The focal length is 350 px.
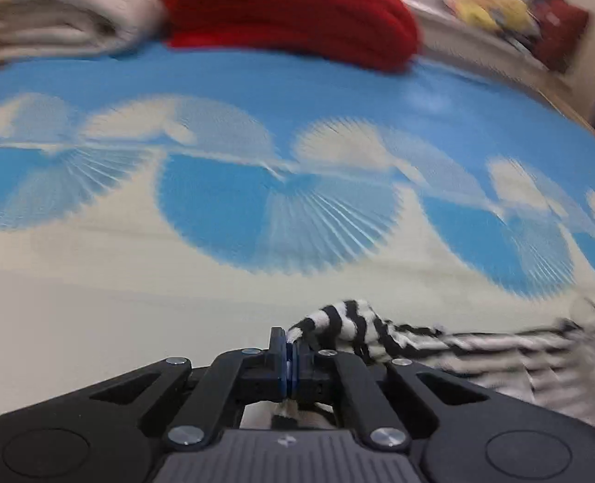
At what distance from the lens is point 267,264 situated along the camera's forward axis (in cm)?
27.5

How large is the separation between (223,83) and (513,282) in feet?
1.601

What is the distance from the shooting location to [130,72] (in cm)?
48.8

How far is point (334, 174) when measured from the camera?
1.228 ft

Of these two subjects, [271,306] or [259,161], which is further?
[259,161]

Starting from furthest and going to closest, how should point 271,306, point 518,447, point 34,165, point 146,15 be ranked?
point 146,15 > point 34,165 > point 271,306 > point 518,447

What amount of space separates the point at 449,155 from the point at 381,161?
0.137 metres

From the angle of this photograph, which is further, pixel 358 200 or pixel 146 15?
pixel 146 15

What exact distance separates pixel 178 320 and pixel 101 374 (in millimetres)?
68

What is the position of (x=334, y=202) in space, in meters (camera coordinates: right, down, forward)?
(0.037, -0.040, 0.343)

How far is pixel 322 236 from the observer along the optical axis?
307mm

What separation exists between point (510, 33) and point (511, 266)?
1.267m

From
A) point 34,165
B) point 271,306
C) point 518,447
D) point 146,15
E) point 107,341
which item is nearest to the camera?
point 518,447

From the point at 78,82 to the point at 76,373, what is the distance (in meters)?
0.494

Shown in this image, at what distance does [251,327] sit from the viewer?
0.234 meters

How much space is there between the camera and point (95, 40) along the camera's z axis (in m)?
0.517

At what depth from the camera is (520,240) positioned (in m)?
0.367

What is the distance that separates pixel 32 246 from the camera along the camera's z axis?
0.239 m

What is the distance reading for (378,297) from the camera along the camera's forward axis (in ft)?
0.894

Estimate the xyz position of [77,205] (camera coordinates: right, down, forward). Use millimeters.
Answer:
(-210, -36, 279)

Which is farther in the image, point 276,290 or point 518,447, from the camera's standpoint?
point 276,290

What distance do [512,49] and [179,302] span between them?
4.680 ft

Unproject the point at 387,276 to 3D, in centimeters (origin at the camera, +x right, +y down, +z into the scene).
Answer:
(7.8, 3.0, 29.0)
